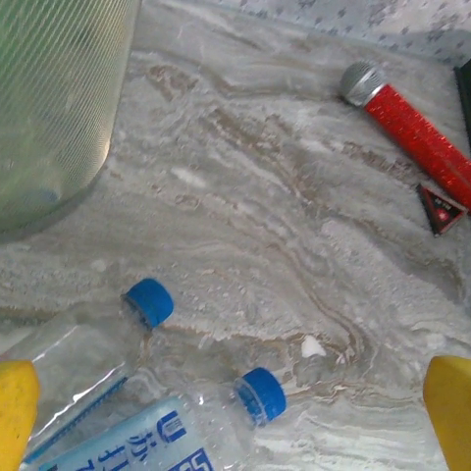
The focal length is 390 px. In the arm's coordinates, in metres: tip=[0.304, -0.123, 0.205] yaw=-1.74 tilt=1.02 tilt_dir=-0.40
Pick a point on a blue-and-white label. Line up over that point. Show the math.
Blue-and-white label: at (125, 447)
Spot straight below the gripper: (144, 423)
Error right in the image: about -0.009 m
Error up in the image: about -0.012 m
Image right, in the arm's axes = (cos(yaw), sin(yaw)) = (cos(-1.74), sin(-1.74)) = (-0.168, -0.986)
Image up, in the arm's axes = (-sin(yaw), cos(yaw)) = (0.986, -0.168)
Move = error right * image right + error up * image up = -0.009 * (-0.168, -0.986) + (-0.012) * (0.986, -0.168) = (-0.010, 0.011) m
Target = tip + move = (0.304, -0.123) + (-0.010, 0.011) = (0.294, -0.112) m
Distance to move = sqrt((-0.010)^2 + 0.011^2) = 0.015 m
Already lined up (within 0.02 m)? 0.015 < 0.02, so yes
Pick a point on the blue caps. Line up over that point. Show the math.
Blue caps: at (147, 301)
Spot straight below the gripper: (144, 423)
Error right in the image: about -0.004 m
Error up in the image: about 0.070 m
Image right, in the arm's axes = (cos(yaw), sin(yaw)) = (cos(-1.74), sin(-1.74)) = (-0.168, -0.986)
Image up, in the arm's axes = (-sin(yaw), cos(yaw)) = (0.986, -0.168)
Move = error right * image right + error up * image up = -0.004 * (-0.168, -0.986) + 0.070 * (0.986, -0.168) = (0.070, -0.008) m
Target = tip + move = (0.304, -0.123) + (0.070, -0.008) = (0.374, -0.131) m
Distance to move = sqrt(0.070^2 + (-0.008)^2) = 0.070 m
Already lined up (within 0.02 m)? 0.070 >= 0.02, so no
